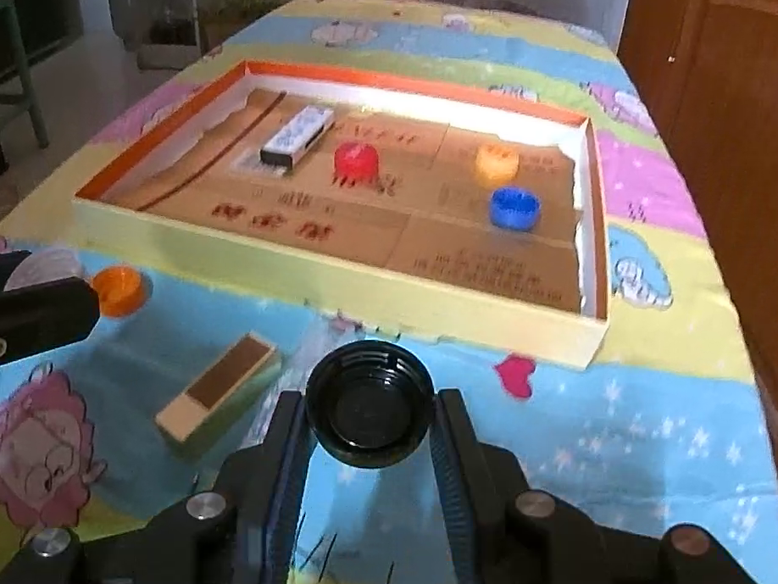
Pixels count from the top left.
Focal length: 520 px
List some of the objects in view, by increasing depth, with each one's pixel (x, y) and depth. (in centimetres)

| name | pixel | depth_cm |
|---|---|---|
| wooden block eraser | [191, 409] | 19.6 |
| orange bottle cap | [120, 290] | 25.0 |
| shallow cardboard box | [279, 240] | 27.8 |
| blue bottle cap | [514, 208] | 30.6 |
| red bottle cap | [352, 160] | 33.9 |
| white rectangular eraser | [284, 148] | 34.6 |
| orange bottle cap | [496, 165] | 34.9 |

